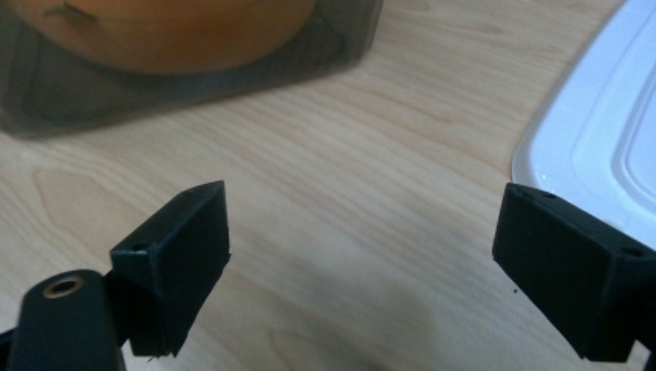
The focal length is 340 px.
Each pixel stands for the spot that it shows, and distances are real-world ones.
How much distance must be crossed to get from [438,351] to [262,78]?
0.481 ft

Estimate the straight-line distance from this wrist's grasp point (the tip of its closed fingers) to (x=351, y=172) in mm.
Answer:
42

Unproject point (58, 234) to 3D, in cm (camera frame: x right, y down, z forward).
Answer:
(-10.7, 1.9, 13.2)

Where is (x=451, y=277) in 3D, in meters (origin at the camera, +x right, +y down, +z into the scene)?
(0.047, 0.035, 0.128)

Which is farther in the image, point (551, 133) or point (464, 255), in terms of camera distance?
point (551, 133)

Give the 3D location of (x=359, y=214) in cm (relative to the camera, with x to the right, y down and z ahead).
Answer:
(1.4, 1.2, 14.1)

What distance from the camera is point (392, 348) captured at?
114 millimetres

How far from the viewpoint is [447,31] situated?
0.21 m

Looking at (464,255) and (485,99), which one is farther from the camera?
(485,99)

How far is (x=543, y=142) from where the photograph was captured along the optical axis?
0.15 m

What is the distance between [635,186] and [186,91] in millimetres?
205

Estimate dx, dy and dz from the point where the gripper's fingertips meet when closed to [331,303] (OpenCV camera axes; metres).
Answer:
(-0.007, 0.036, 0.009)

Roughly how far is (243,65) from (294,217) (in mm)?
80

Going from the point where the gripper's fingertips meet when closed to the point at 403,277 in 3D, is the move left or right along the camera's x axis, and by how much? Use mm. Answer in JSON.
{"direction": "right", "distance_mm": 20}

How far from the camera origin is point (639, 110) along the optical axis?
0.556 feet

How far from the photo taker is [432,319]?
0.392ft

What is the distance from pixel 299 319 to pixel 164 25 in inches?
4.86

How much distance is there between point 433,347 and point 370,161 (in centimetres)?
8.0

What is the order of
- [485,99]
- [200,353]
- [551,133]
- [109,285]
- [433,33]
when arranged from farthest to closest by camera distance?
[433,33] > [485,99] > [551,133] > [200,353] > [109,285]

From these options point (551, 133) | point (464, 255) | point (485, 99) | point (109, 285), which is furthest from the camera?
point (485, 99)

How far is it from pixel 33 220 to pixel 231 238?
81 mm

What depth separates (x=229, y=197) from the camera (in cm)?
14.4

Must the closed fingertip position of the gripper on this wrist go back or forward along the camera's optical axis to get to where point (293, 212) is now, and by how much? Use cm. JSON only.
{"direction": "forward", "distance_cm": 2.8}

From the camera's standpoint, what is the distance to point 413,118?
171mm

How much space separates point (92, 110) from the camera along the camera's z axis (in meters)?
0.16

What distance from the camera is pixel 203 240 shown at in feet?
0.25

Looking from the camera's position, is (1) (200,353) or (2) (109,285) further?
(1) (200,353)
